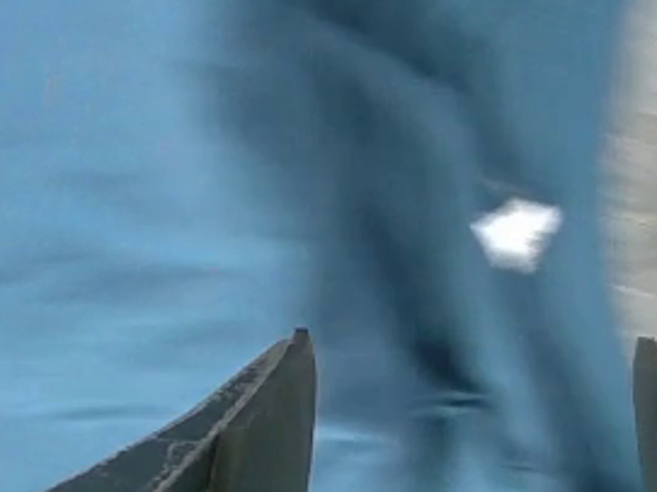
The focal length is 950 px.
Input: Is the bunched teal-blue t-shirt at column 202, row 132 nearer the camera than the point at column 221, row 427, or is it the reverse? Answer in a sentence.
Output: The nearer to the camera, of the bunched teal-blue t-shirt at column 202, row 132 and the point at column 221, row 427, is the point at column 221, row 427.
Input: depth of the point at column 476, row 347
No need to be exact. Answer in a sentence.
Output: As far as I can tell, the point at column 476, row 347 is 24 cm from the camera.
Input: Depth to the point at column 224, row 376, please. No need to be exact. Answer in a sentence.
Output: The camera is separated from the point at column 224, row 376 by 25 cm.
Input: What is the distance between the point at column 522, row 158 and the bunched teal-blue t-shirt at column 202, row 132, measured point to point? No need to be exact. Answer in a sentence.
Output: The 3D distance between the point at column 522, row 158 and the bunched teal-blue t-shirt at column 202, row 132 comes to 8 cm.
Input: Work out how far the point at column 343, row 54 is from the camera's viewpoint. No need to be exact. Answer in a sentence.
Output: The camera sees the point at column 343, row 54 at a depth of 23 cm.
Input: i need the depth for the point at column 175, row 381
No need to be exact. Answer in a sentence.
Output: The picture puts the point at column 175, row 381 at a depth of 26 cm.
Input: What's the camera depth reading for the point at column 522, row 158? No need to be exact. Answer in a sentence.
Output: The point at column 522, row 158 appears at a camera distance of 24 cm.
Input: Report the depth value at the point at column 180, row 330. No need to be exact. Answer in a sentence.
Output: In this image, the depth of the point at column 180, row 330 is roughly 26 cm.
